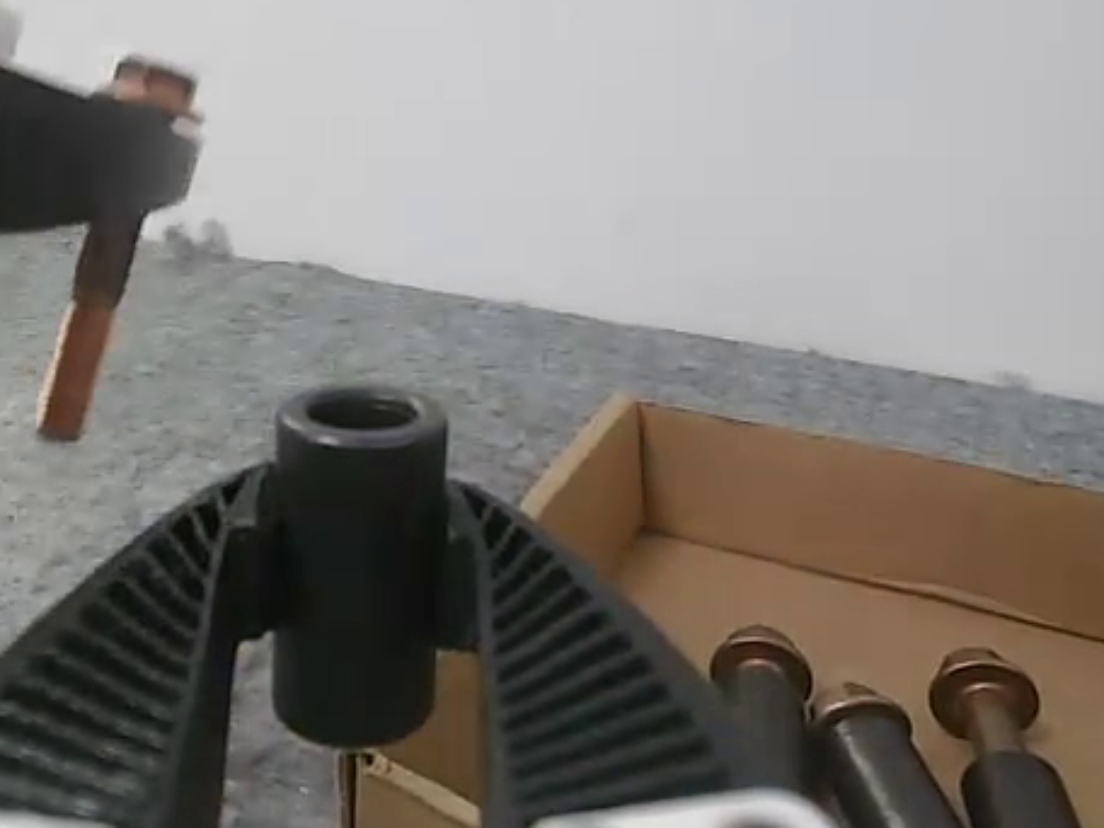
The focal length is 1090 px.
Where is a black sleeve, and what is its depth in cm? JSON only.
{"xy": [359, 591], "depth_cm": 11.2}
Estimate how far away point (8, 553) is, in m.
0.300
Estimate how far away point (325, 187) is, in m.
0.501
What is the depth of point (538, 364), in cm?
40.4
